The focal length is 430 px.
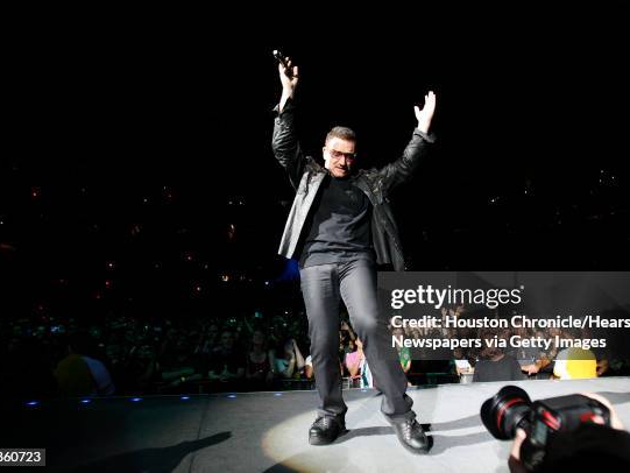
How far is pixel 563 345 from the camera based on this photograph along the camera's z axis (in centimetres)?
710

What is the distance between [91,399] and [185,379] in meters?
4.98

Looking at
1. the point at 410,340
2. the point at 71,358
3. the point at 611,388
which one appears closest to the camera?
the point at 611,388

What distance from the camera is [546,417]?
1087 millimetres

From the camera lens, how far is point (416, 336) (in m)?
8.01

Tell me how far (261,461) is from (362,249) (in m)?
1.19

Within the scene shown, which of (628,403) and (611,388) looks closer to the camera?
(628,403)

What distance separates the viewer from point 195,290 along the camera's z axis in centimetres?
2486

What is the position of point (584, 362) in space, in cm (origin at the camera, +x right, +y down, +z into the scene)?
(323, 152, 516)

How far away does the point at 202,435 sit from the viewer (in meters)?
2.32

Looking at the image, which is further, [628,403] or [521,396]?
[628,403]

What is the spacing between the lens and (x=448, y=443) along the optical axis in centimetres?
210

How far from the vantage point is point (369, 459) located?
1.91 metres

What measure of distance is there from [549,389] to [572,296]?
8625 millimetres

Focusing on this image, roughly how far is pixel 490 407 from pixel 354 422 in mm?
1255

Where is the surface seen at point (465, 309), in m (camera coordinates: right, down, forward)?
(2.71, 1.31, 7.73)

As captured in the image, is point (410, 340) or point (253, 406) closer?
point (253, 406)

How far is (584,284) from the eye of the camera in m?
10.8

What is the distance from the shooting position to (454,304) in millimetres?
8269

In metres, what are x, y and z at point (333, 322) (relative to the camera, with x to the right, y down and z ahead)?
(0.10, 0.47, 2.36)

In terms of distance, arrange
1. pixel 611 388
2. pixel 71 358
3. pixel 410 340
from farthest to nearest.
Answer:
pixel 410 340
pixel 71 358
pixel 611 388

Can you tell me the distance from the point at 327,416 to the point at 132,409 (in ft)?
5.03

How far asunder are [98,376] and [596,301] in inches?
407
